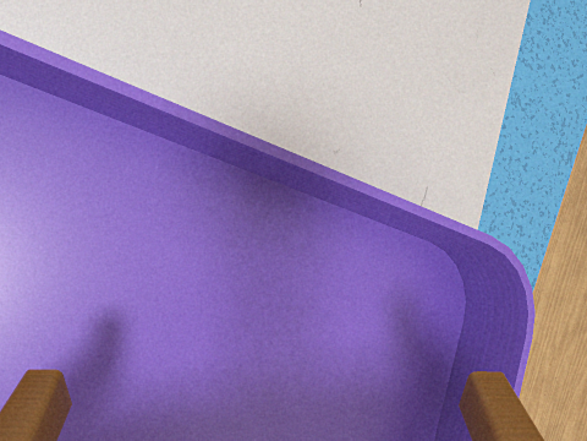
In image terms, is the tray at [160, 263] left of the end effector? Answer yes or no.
Yes
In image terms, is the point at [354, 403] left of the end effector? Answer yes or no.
No
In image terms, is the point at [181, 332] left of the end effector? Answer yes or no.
Yes
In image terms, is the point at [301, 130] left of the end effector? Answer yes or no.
No
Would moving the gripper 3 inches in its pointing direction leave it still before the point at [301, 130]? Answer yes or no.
Yes
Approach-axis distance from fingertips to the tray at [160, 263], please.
6.0 centimetres
